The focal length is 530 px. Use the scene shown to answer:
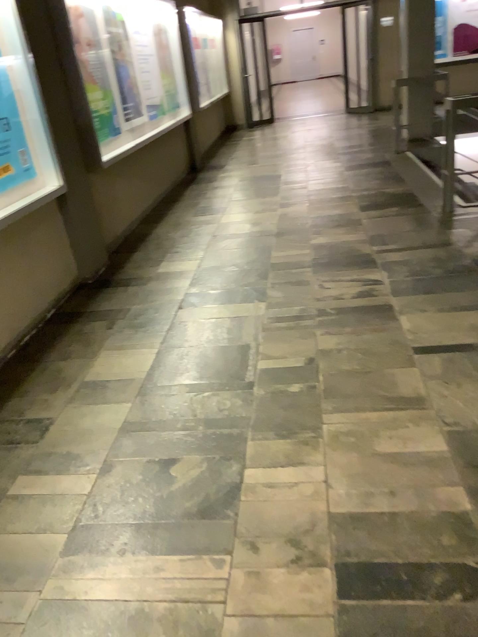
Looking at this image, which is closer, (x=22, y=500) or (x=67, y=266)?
(x=22, y=500)

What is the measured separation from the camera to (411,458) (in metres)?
1.92

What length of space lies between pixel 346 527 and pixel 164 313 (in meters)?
2.00

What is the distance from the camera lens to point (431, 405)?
7.16 ft

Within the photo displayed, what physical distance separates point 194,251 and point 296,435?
8.51ft

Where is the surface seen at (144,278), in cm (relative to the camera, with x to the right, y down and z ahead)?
(-71, -25, 401)

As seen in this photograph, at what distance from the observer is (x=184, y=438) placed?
220 centimetres

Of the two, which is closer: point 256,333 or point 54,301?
point 256,333

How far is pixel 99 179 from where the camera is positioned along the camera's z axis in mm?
4465

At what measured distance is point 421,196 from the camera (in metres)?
4.73

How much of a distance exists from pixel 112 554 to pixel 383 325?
1796 mm

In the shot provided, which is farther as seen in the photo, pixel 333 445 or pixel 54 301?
pixel 54 301

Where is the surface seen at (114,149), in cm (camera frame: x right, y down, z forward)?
(-108, -142, 461)

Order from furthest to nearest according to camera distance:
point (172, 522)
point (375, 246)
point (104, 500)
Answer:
point (375, 246) > point (104, 500) > point (172, 522)

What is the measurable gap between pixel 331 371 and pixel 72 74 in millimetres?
2855

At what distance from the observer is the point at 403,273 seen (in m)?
3.45

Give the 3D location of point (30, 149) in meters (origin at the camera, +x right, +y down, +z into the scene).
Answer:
(-1.30, -1.02, 3.30)

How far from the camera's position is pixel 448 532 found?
1616 mm

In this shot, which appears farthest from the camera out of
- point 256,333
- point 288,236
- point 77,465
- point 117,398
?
point 288,236

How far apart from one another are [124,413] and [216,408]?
43 cm

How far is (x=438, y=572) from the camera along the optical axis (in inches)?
59.0

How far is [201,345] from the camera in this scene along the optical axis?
9.59 ft

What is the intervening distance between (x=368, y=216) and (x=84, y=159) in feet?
8.00
